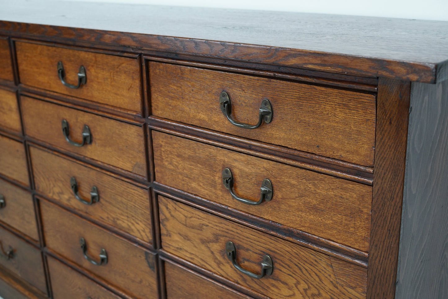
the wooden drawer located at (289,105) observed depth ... 1.2 m.
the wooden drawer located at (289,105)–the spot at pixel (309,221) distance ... 0.2 m.
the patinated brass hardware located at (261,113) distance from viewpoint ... 1.2 m.
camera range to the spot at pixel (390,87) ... 1.1 m.
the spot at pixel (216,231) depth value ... 1.4 m.
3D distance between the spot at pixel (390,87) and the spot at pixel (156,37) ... 0.5 m.
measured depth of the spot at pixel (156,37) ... 1.3 m.
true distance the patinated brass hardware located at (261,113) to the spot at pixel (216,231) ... 0.3 m.
